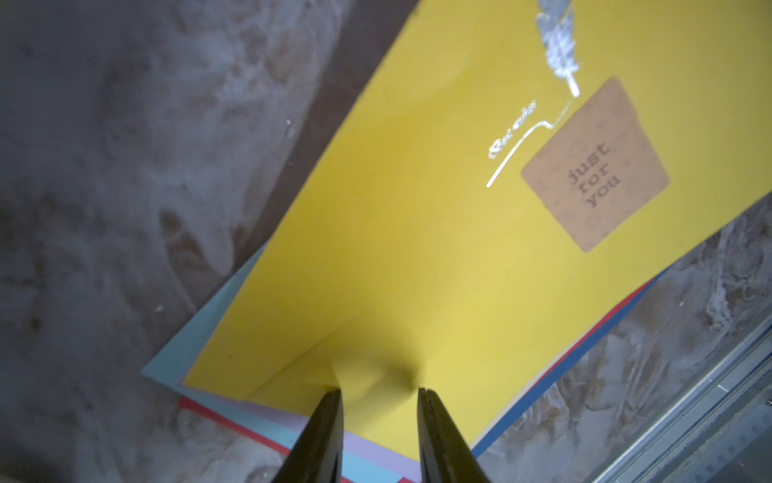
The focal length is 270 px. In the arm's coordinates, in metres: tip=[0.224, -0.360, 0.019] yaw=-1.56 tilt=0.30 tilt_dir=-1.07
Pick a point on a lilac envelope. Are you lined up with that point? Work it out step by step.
Lilac envelope: at (375, 449)
Spot straight below the gripper: (380, 403)
Error right in the image ≈ -0.001 m
Error up in the image ≈ -0.023 m
Image right, in the arm's axes = (cos(yaw), sin(yaw)) = (cos(-1.56), sin(-1.56)) = (0.011, -1.000)
Image up, in the arm's axes = (-sin(yaw), cos(yaw)) = (1.000, 0.011)
Move = error right * image right + error up * image up = -0.001 * (0.011, -1.000) + (-0.023) * (1.000, 0.011) = (-0.023, 0.001) m
New position = tip + move = (0.224, -0.360) + (-0.023, 0.001) = (0.201, -0.359) m
Distance to move = sqrt((-0.023)^2 + 0.001^2) = 0.023 m
Lined up (within 0.02 m)? 0.023 >= 0.02, so no
